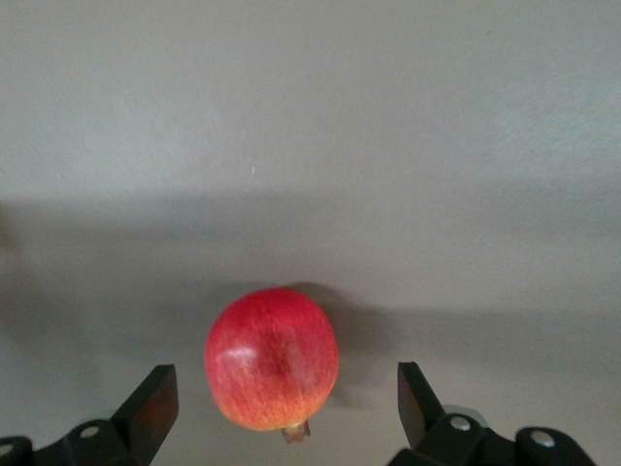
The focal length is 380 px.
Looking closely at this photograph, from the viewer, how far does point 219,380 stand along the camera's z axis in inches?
7.59

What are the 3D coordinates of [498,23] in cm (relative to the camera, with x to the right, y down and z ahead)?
(10.0, -11.4, 20.1)

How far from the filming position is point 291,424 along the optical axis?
196 millimetres

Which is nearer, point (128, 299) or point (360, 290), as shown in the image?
point (360, 290)

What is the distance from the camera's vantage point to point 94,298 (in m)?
0.276

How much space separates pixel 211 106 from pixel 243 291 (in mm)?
122

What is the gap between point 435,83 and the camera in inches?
8.33

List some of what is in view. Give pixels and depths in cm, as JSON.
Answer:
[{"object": "red fruit", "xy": [272, 357], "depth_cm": 18.7}]

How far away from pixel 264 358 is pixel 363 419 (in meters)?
0.106

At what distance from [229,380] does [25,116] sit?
237 millimetres

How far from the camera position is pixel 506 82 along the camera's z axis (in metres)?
0.205

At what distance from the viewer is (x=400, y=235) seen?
22.7 centimetres

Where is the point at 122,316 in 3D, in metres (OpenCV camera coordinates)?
(-0.139, 0.060, 0.273)

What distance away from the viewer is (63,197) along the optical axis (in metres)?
0.268

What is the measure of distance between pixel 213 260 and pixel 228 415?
9.8 cm

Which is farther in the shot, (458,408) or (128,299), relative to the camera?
(128,299)

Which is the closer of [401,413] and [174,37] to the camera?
[401,413]

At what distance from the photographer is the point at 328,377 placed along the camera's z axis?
7.83 inches
